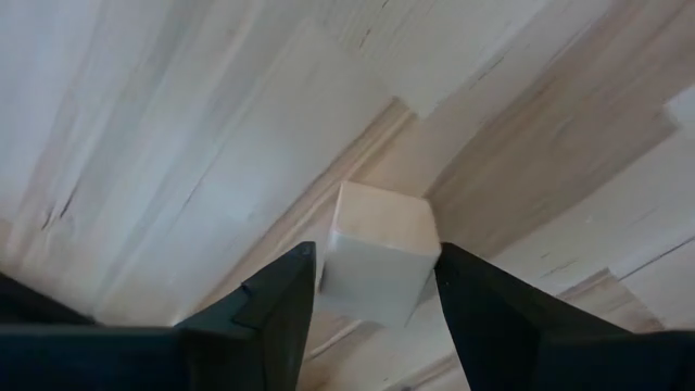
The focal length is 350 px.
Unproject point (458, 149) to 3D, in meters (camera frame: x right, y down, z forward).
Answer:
(0.033, -0.015, 0.105)

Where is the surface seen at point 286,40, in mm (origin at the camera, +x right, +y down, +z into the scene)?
(-17, -42, 94)

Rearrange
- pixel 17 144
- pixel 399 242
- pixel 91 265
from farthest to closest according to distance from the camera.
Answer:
1. pixel 91 265
2. pixel 17 144
3. pixel 399 242

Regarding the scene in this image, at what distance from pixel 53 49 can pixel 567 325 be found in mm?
145

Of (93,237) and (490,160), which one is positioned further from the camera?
(93,237)

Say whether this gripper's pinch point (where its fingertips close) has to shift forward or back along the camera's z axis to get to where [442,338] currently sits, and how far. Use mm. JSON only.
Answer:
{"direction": "forward", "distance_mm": 40}

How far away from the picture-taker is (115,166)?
0.12 metres

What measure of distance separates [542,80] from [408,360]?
126 millimetres

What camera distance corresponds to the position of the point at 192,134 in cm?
11.0

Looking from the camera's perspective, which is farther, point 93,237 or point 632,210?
point 93,237

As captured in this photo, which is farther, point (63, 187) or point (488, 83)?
point (63, 187)

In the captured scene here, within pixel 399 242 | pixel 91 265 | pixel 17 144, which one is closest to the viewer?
pixel 399 242

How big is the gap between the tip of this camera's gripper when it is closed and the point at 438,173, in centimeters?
3.2

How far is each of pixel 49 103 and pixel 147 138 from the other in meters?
0.03

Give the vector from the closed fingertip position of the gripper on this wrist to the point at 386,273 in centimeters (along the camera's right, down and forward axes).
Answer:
(0.0, 0.1, -1.2)

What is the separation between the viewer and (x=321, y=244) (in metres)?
0.13

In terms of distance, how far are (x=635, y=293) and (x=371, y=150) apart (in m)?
0.11

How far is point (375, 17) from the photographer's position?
0.292 feet

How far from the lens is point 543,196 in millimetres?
111

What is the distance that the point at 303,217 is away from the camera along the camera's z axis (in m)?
0.12

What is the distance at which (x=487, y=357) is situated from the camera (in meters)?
0.08

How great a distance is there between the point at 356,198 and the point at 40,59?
0.10m

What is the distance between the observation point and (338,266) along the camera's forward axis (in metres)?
0.10

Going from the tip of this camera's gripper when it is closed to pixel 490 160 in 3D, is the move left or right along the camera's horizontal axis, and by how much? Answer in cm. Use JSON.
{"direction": "right", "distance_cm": 3.2}

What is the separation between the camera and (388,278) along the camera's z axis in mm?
98

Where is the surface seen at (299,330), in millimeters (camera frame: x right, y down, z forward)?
(-12, 30, 80)

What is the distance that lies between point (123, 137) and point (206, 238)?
4.4cm
